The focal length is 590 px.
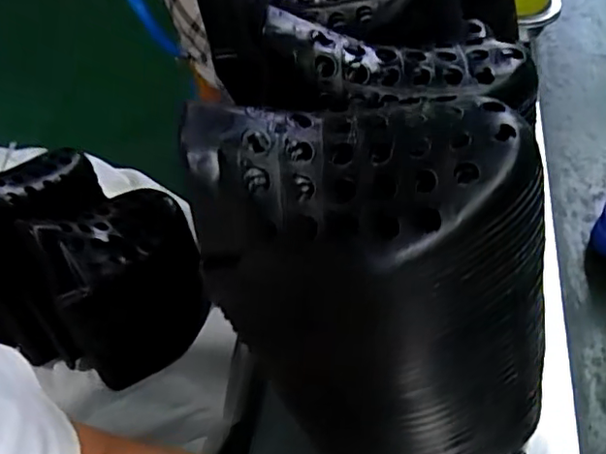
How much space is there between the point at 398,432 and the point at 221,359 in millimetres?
210

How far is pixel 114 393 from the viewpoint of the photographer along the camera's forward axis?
47.6 cm

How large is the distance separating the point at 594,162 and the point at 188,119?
49.1 cm

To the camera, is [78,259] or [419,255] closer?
[419,255]

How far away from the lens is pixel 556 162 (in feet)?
1.975

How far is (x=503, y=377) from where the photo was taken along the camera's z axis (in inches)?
11.71

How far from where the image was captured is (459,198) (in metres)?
0.226

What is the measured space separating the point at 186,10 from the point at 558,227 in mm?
826

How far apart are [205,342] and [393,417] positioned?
0.231 m

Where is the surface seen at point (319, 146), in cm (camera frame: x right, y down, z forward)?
(0.8, -3.2, 24.4)

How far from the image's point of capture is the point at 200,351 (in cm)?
49.3

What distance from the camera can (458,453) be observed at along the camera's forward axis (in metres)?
0.341

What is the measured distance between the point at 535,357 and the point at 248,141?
7.82 inches

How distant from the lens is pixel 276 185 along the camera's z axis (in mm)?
239

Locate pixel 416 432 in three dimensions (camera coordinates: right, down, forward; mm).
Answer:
(64, 115, 313)

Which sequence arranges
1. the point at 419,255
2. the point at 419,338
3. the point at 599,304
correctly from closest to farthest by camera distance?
the point at 419,255 → the point at 419,338 → the point at 599,304

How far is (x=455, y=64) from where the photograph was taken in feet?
0.955

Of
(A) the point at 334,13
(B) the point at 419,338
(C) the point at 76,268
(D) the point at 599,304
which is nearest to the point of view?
(B) the point at 419,338

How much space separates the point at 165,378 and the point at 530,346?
303 mm

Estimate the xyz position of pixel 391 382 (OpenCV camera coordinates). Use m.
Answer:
(0.044, 0.076, 0.277)

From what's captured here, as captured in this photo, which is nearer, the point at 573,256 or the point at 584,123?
the point at 573,256

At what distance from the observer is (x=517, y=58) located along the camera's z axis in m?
0.293

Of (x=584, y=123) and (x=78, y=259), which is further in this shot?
(x=584, y=123)
